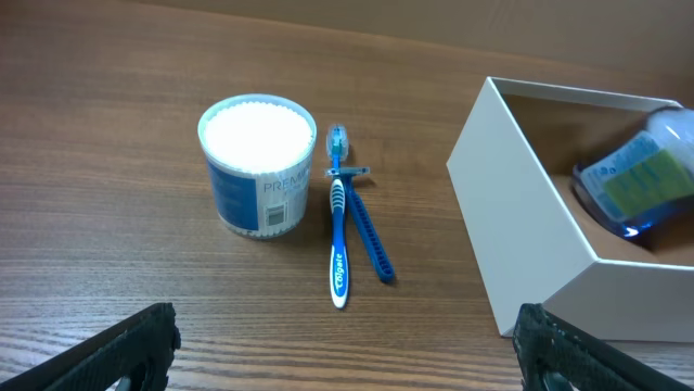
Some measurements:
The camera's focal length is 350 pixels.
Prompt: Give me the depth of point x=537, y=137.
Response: It's 13.6 in away.

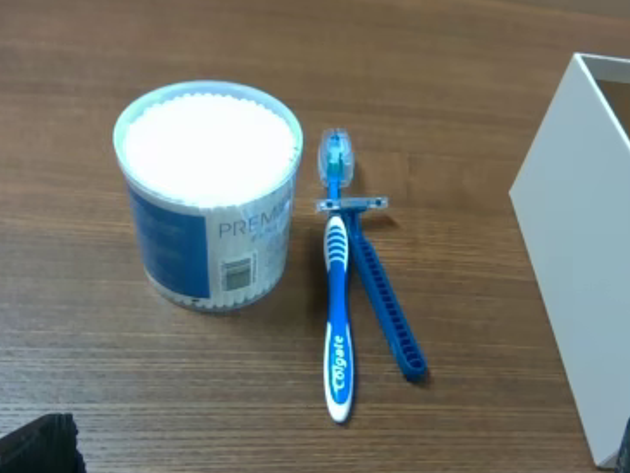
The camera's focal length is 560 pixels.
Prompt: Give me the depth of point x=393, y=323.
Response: It's 10.8 in away.

